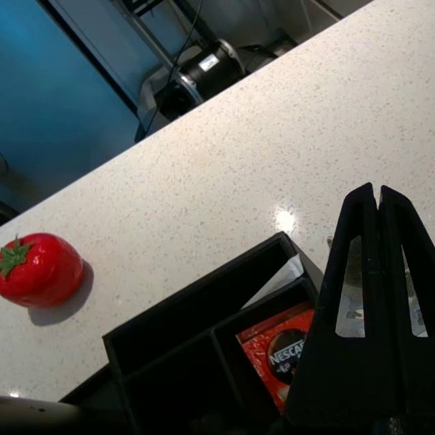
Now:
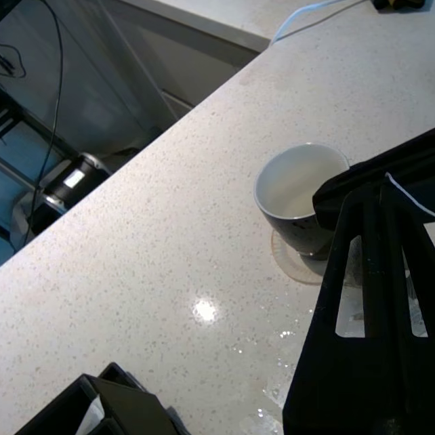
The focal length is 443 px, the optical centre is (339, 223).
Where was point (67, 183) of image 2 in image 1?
[202, 66]
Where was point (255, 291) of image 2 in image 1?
[424, 198]
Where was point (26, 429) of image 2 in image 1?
[224, 268]
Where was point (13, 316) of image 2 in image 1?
[180, 171]
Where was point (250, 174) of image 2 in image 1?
[429, 80]
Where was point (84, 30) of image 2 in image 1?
out of view
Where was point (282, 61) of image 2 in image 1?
out of view
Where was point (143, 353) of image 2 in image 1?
[304, 232]
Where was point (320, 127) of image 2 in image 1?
out of view
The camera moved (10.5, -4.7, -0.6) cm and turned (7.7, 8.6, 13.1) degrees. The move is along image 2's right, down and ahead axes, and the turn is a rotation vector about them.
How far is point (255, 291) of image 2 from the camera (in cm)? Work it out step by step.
In image 1: (424, 198)
Lens distortion: small
With the camera's turn undone = (424, 198) rotated by (-7.7, -8.6, -13.1) degrees = (356, 246)
Parallax in x = 356 − 255 = 101 px
Pixels from centre = 356 − 339 = 17 px
Depth = (focal length × move right − pixels from centre × move ahead) / parallax = (443 × 10.5 − 17 × (-0.6)) / 101 = (4651.5 − (-10.2)) / 101 = 4661.7 / 101 = 46.2 cm
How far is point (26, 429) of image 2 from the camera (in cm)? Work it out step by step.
In image 1: (224, 268)
Lens distortion: too large to triangulate
Estimated depth ≈ 31.4 cm
